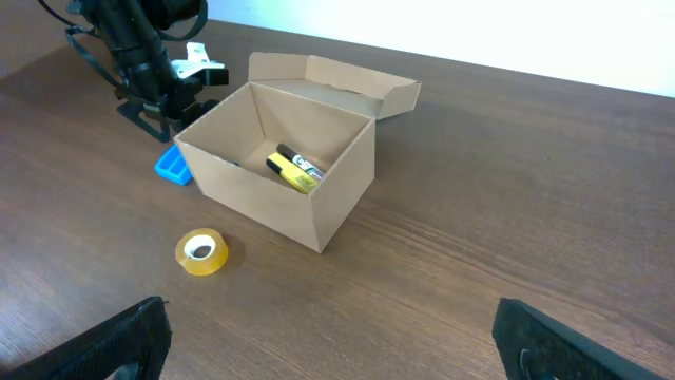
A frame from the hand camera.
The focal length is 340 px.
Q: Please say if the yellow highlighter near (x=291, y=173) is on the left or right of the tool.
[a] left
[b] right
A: [a]
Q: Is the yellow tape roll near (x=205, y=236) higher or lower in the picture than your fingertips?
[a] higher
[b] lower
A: [a]
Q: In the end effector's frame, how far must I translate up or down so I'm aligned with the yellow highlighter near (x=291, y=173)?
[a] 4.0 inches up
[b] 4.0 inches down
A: [b]
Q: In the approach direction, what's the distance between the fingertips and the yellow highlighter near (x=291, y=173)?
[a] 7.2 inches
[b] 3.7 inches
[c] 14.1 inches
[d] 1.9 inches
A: [c]
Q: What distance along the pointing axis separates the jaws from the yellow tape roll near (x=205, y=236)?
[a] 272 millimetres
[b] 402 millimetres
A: [a]
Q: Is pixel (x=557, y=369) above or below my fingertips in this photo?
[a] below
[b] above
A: [a]
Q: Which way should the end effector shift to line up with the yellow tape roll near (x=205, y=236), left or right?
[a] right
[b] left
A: [b]
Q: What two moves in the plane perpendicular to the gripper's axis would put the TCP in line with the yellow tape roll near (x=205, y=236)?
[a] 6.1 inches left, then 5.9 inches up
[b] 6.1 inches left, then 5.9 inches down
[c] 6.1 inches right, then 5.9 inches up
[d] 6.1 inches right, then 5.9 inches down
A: [b]
